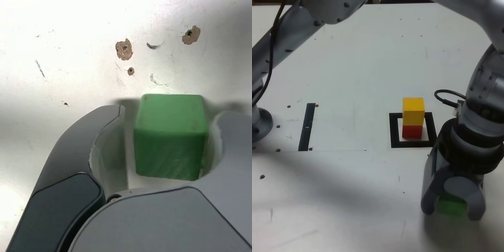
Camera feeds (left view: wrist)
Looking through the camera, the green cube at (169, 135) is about 11 centimetres away.
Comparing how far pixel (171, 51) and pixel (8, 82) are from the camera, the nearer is pixel (171, 51).
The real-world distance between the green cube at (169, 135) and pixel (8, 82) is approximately 13 centimetres.
